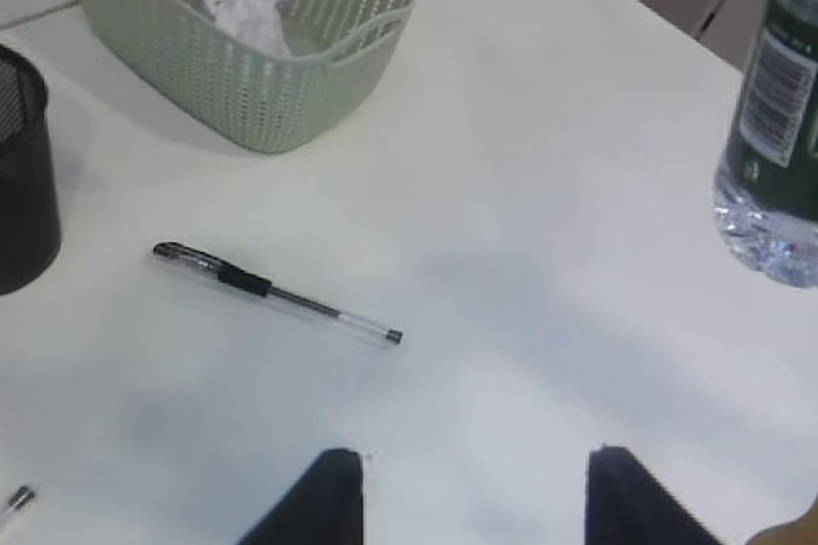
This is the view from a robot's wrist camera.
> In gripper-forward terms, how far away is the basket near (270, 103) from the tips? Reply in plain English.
Counting only the direction the gripper points, the basket near (270, 103) is ahead of the jaw tips by 39.6 cm.
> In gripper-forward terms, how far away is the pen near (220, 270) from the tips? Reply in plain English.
Counting only the direction the gripper points, the pen near (220, 270) is ahead of the jaw tips by 34.1 cm.
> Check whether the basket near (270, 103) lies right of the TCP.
no
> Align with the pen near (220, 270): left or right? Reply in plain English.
To center on the pen near (220, 270), the arm must translate left.
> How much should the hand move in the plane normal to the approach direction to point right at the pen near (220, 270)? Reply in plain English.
The in-plane displacement from the gripper axis to the pen near (220, 270) amounts to 14.6 cm left and 8.3 cm down.
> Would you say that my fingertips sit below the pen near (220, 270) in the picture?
Yes.
